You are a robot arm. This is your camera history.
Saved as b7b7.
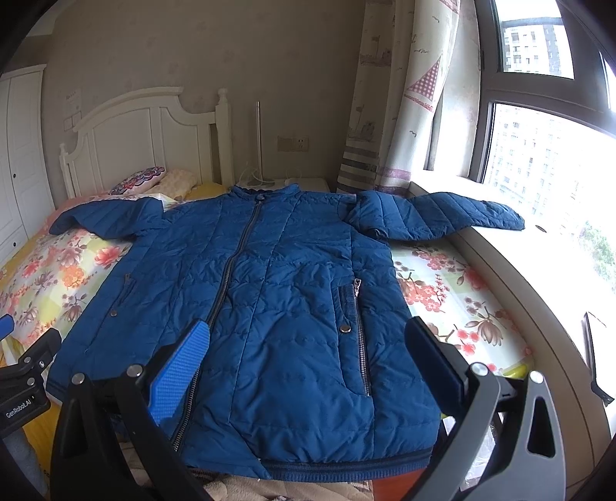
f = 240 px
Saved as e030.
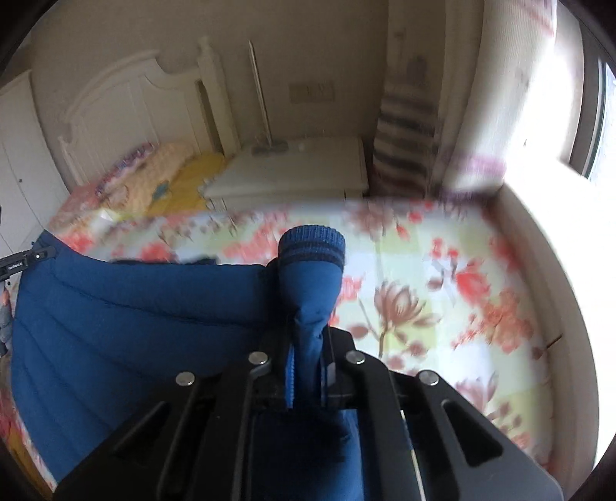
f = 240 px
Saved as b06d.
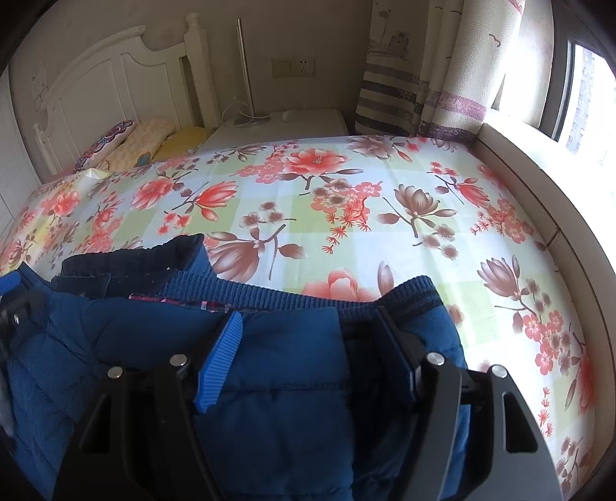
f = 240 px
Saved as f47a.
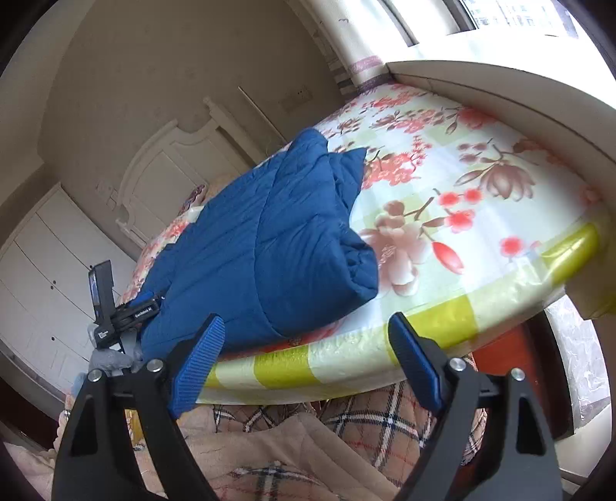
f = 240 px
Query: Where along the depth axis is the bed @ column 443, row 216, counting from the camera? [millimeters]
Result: approximately 159 mm
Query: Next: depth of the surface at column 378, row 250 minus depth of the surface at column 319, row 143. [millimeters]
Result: approximately -114 mm
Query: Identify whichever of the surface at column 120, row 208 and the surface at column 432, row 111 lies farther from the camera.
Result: the surface at column 120, row 208
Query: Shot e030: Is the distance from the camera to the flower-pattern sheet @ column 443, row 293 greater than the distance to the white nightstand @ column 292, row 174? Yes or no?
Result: no
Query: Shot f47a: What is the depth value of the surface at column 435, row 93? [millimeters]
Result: approximately 297 mm
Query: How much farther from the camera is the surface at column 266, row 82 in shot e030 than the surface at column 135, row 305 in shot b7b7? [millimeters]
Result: 473 mm
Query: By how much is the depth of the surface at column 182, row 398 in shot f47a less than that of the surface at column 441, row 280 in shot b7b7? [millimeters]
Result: 313 mm
